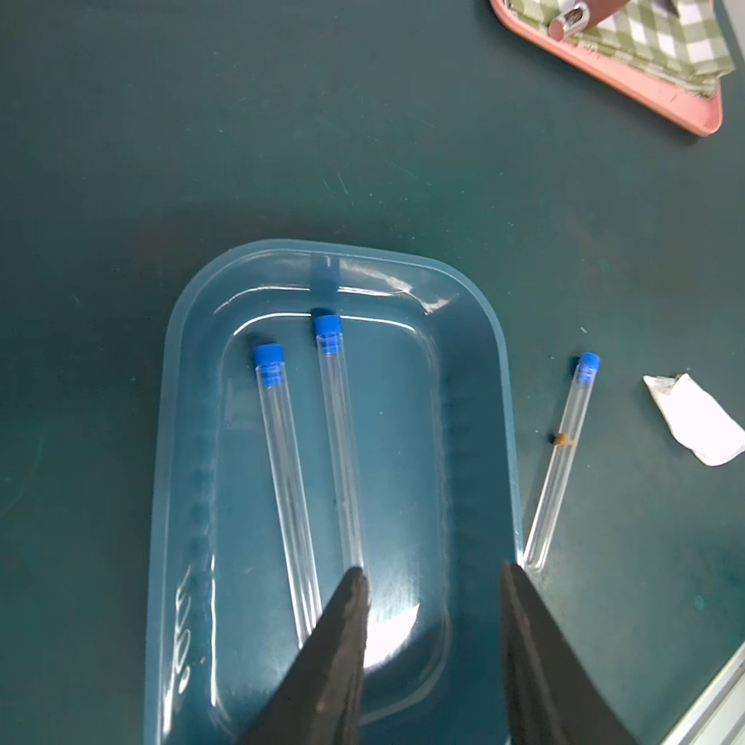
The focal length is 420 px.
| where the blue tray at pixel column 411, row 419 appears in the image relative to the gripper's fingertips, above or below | above |
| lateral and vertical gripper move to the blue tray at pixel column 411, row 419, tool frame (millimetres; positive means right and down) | [-15, 66] |
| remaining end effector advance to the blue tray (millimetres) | 162 |
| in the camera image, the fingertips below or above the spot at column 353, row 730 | above |
